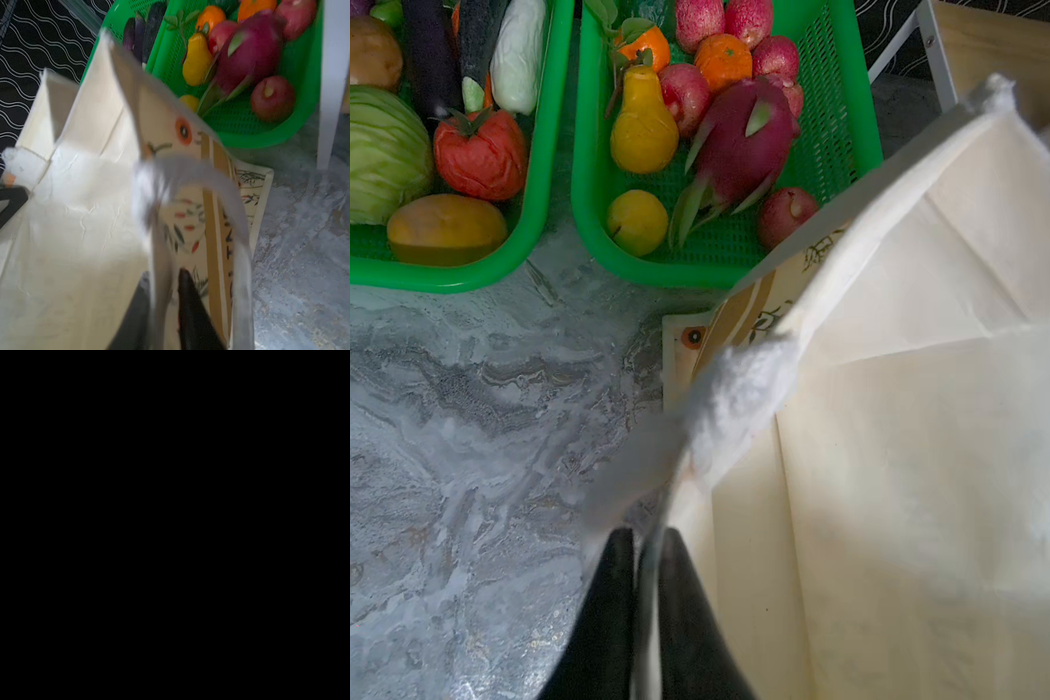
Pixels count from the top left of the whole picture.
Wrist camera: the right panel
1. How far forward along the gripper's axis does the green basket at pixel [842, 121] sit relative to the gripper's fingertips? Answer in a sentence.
The forward distance from the fingertips along the gripper's pointing direction to the green basket at pixel [842, 121] is 350mm.
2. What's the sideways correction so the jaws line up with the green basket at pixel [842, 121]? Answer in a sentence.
Taken left-right from the claw, the green basket at pixel [842, 121] is located 190mm to the right.
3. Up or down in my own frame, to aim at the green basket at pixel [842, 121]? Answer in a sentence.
In the wrist camera image, pointing straight at the green basket at pixel [842, 121] requires the gripper to move up.
